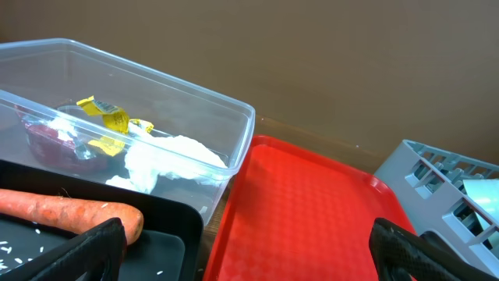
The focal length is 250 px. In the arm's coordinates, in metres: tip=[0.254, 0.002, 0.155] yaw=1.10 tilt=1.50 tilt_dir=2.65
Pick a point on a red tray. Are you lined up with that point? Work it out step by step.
Red tray: pixel (306, 204)
Where the gripper would land if lowered vertically: below the picture
Error right in the picture ≈ 0.150 m
Error up in the picture ≈ 0.227 m
Picture right, in the arm's axes = (cos(yaw), sin(yaw)) = (cos(1.10), sin(1.10)) = (0.454, 0.891)
Picture up, in the arm's axes = (-sin(yaw), cos(yaw)) = (-0.891, 0.454)
Move = error right × picture right + error up × picture up = 0.150 × (0.454, 0.891) + 0.227 × (-0.891, 0.454) = (-0.134, 0.237) m
New position = tip + move = (0.254, 0.002) + (-0.134, 0.237) = (0.120, 0.239) m
Length of the move = √((-0.134)² + 0.237²) = 0.272 m
Lined up (within 0.02 m)? 0.272 ≥ 0.02, so no
